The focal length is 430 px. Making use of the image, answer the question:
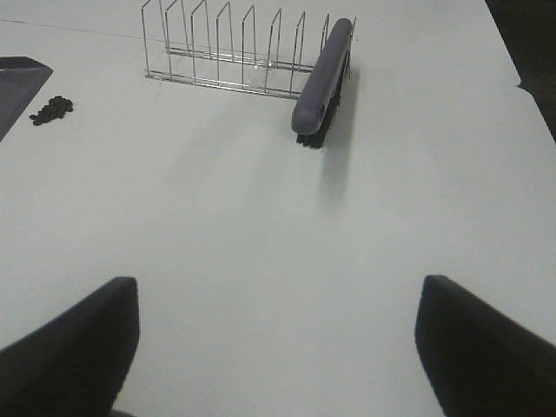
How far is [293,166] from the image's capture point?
54.2 cm

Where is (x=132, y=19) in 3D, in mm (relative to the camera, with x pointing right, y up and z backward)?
(-262, 313, -789)

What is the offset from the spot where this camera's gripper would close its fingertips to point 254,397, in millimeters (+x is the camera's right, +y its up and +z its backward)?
(-19, -132, -229)

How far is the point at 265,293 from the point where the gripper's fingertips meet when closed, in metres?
0.301

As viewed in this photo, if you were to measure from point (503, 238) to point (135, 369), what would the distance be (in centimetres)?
39.4

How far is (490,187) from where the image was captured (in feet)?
1.758

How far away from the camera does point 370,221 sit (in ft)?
1.593

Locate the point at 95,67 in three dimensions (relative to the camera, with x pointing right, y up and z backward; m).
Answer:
(-0.280, 0.193, -0.671)

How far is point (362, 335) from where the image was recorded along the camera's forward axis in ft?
1.280

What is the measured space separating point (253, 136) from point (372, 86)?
228 mm

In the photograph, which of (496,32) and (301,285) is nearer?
(301,285)

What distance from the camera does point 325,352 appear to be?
1.239ft

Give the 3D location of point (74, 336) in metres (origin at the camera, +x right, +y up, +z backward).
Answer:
(-0.039, -0.028, -0.085)

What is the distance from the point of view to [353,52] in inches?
29.75

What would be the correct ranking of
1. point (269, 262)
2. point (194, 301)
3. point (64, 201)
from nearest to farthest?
1. point (194, 301)
2. point (269, 262)
3. point (64, 201)

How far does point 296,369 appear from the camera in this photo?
367mm

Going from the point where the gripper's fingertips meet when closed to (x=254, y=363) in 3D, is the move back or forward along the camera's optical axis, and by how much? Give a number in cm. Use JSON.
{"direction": "forward", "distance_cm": 24.8}

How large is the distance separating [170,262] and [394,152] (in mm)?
320

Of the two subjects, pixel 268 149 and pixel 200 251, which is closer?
pixel 200 251

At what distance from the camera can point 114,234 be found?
452 millimetres

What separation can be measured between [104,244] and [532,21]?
112.43 inches

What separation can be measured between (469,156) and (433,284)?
515 mm

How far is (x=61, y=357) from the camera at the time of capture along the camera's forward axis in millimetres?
79

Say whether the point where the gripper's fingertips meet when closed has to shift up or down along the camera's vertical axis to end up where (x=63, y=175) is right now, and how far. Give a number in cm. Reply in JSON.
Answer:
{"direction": "up", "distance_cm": 5.2}

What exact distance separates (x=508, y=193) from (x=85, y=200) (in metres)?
0.493

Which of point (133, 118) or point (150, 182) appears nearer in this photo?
point (150, 182)

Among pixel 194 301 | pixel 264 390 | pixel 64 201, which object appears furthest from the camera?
pixel 64 201
